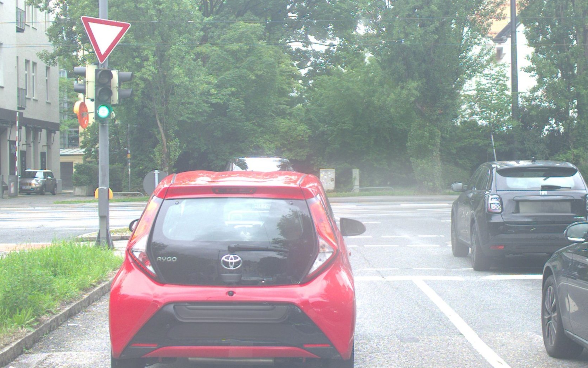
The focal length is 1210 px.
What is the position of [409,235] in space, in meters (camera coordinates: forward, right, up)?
(24.34, 2.31, -1.02)

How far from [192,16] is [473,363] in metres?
41.5

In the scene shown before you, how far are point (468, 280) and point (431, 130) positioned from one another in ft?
119

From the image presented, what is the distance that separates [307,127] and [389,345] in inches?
1953

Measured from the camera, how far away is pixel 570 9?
58950 millimetres

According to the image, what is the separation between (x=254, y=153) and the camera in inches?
2278

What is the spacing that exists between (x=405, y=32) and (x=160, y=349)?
137 ft

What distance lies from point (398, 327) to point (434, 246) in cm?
1025

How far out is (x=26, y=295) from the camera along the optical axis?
33.7 ft

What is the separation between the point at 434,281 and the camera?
1547cm

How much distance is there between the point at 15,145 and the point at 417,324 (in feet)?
180

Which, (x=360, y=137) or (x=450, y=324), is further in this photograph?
(x=360, y=137)

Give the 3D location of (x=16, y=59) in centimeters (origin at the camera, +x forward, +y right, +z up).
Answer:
(6331, -1445, 641)

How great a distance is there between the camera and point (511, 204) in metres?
16.1

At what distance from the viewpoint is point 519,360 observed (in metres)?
9.48

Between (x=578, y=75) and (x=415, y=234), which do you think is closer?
(x=415, y=234)

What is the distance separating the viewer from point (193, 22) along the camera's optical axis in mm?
51084

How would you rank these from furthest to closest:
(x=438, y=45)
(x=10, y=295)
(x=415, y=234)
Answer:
(x=438, y=45) > (x=415, y=234) > (x=10, y=295)

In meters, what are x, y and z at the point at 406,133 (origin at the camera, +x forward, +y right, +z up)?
(58.11, 5.37, 2.40)

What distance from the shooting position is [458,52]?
1971 inches

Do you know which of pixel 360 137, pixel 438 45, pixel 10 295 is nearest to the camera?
pixel 10 295

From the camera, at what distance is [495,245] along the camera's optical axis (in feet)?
52.6

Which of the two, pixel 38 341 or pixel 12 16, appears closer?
pixel 38 341
